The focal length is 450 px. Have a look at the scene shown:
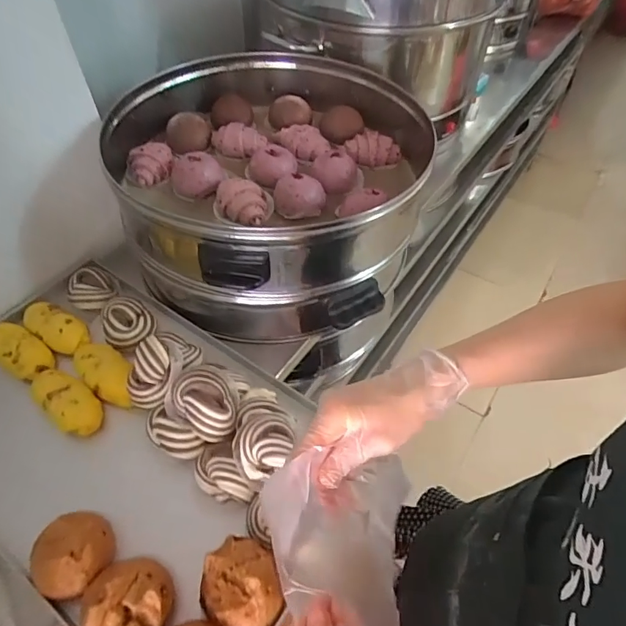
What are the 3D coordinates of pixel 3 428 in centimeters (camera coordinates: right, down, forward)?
(-46.2, 17.2, 67.1)

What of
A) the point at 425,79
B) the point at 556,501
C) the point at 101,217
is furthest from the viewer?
the point at 425,79

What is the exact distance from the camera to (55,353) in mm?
680

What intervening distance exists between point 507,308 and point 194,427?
186.7 centimetres

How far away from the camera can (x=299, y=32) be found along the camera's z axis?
87.3 centimetres

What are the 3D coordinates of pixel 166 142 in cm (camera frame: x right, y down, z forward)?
(-26.5, -30.9, 81.1)

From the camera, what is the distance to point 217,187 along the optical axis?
0.724 m

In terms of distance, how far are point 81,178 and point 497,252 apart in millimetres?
1756

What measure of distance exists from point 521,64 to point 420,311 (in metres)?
0.810

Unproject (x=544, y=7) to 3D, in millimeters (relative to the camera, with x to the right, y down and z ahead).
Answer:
(720, -951, 1396)

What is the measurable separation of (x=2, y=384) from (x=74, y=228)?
281 millimetres

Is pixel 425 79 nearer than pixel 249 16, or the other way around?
pixel 249 16

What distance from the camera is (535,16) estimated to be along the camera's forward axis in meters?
1.380

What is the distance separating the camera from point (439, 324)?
6.563 ft

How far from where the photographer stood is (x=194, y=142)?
82.7 cm

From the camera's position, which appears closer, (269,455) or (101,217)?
(269,455)

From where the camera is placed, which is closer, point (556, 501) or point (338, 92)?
point (556, 501)

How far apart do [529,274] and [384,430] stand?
2006mm

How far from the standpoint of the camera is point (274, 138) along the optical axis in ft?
2.780

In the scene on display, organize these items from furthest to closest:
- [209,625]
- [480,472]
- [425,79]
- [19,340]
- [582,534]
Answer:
[425,79], [480,472], [19,340], [209,625], [582,534]

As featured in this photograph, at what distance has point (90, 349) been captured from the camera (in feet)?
2.127

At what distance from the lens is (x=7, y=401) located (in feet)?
2.271

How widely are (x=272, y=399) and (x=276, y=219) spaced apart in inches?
11.70
